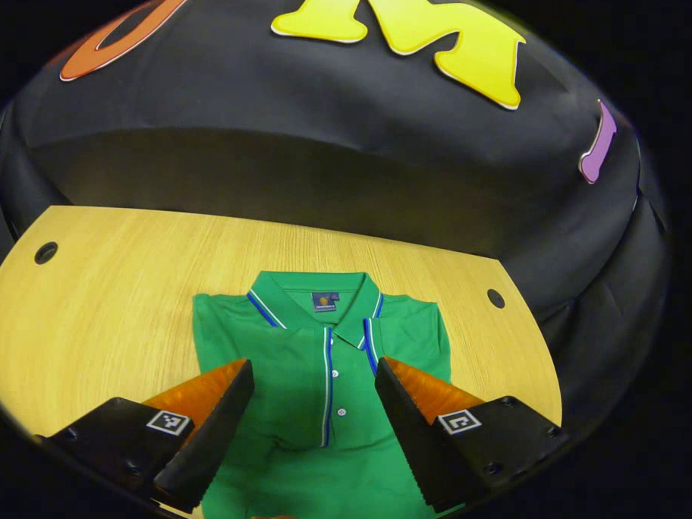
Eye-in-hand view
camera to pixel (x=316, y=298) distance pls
Estimated at 289 mm.
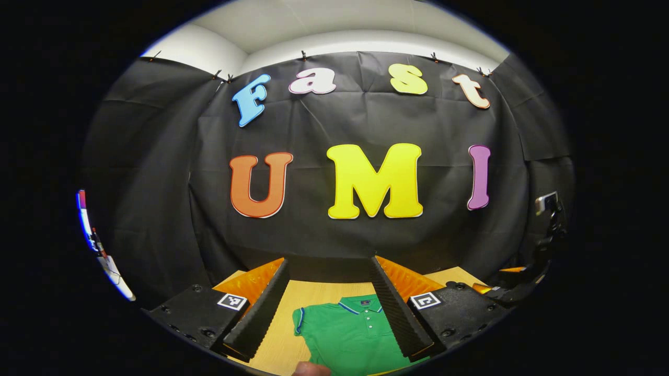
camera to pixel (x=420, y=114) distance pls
Estimated at 578 mm.
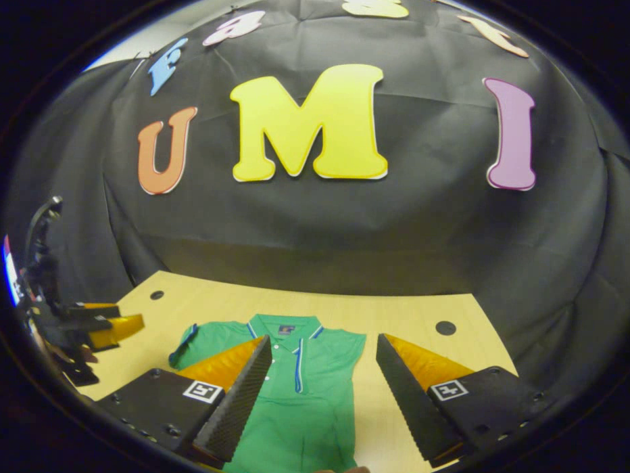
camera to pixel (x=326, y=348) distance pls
Estimated at 397 mm.
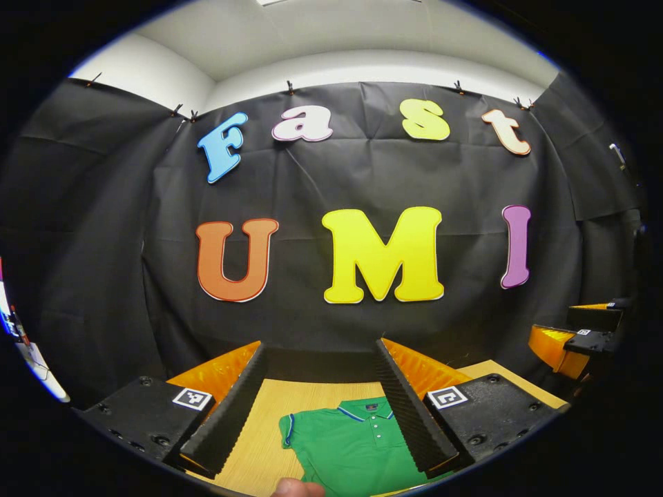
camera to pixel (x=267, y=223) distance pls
Estimated at 665 mm.
